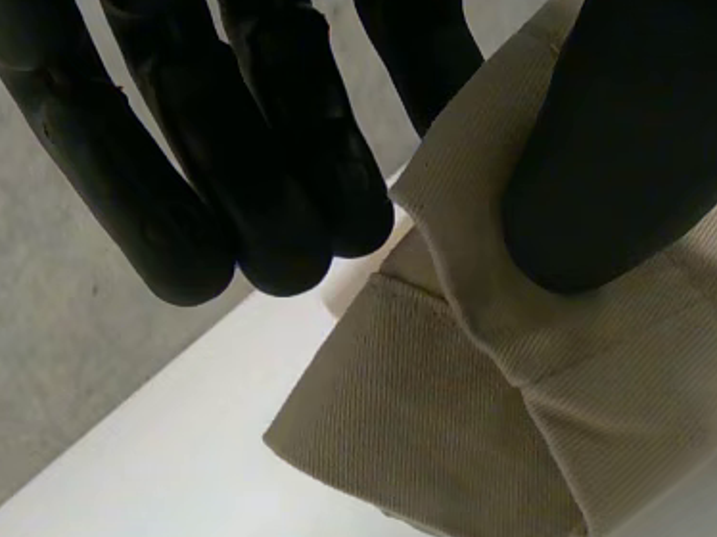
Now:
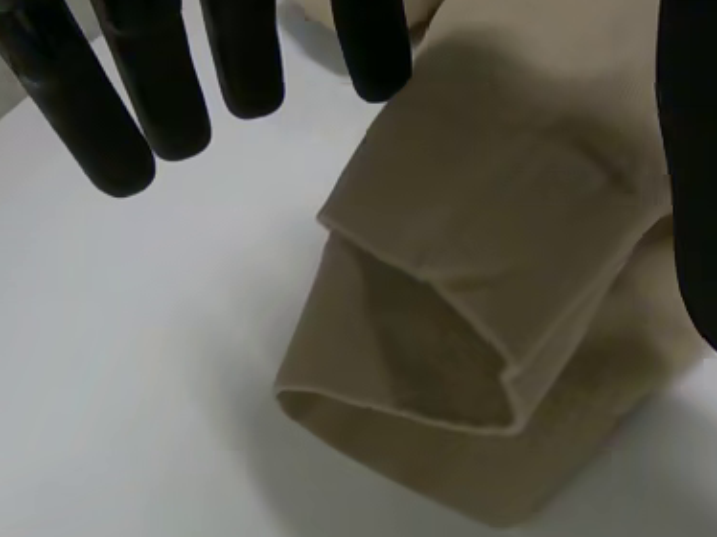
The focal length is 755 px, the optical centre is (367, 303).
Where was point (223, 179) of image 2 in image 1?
[322, 513]
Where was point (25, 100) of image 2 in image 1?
[146, 387]
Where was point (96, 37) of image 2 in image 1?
[205, 334]
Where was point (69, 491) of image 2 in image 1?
out of view
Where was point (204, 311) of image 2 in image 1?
out of view
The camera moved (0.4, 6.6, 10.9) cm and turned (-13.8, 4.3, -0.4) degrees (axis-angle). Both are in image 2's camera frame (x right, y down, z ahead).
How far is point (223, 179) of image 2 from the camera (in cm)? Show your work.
Match in image 1: (322, 513)
Lens distortion: small
Without the rotation = (322, 513) rotated by (13.8, -4.3, 0.4) degrees = (266, 326)
Disparity in y = 326 - 179 = 147 px
Pixels from centre = 326 - 303 = 23 px
Depth = (focal length * move down - pixels from centre * move ahead) / disparity = (755 * 6.6 - 23 * 10.9) / 147 = (4983 - 250.7) / 147 = 4732.3 / 147 = 32.2 cm
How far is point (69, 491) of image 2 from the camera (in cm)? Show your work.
Match in image 1: out of view, so can't triangulate
Depth by eye ~ 23.5 cm
